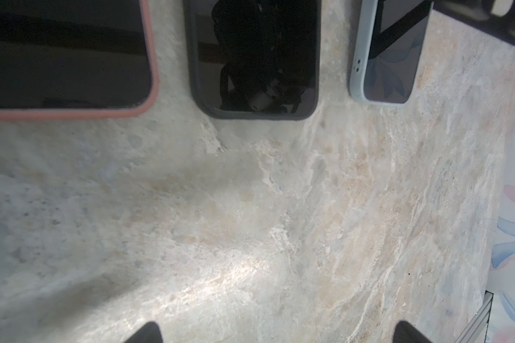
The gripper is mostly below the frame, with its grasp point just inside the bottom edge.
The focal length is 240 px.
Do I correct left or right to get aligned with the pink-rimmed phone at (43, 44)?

Left

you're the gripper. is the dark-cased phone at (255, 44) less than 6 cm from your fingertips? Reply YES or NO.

NO

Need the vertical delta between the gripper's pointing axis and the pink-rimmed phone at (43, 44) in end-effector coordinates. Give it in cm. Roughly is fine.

9 cm up

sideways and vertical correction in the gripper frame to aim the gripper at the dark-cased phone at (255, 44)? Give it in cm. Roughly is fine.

1 cm left, 10 cm up

